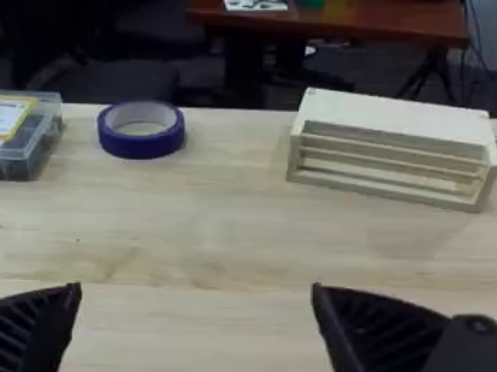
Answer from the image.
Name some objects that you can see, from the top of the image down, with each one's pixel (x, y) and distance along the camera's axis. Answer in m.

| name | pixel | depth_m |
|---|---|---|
| brown wooden desk | [438, 26] | 1.258 |
| blue tape roll | [111, 119] | 0.576 |

